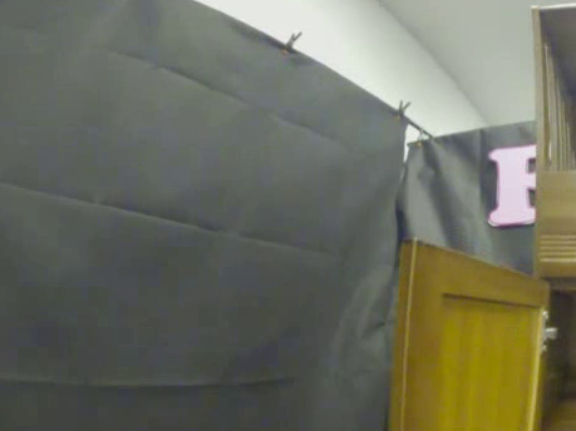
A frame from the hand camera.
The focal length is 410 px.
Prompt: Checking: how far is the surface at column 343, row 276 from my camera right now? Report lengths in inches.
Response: Looks like 46.6 in.

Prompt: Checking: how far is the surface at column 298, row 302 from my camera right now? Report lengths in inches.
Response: Looks like 42.4 in.

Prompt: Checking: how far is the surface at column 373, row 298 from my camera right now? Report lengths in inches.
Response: Looks like 48.3 in.

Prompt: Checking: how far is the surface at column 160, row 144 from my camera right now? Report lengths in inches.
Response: Looks like 38.7 in.

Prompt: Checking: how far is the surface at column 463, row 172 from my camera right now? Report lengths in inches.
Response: Looks like 50.1 in.

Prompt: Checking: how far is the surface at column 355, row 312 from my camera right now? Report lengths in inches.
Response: Looks like 46.2 in.

